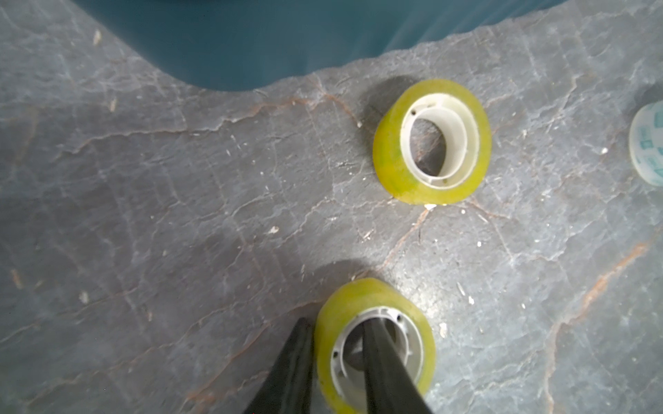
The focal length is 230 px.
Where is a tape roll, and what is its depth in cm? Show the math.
Position in the image: (438, 101)
Opposite edges: (374, 141), (491, 141)
Apparent size = 491 − 374 = 117 px
Actual size ≈ 4.8 cm
Distance = focal length × actual size ÷ apparent size = 230 × 4.8 ÷ 117 = 9.4 cm
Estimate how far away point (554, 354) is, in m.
0.119
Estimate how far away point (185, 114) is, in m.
0.092
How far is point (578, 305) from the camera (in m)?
0.122
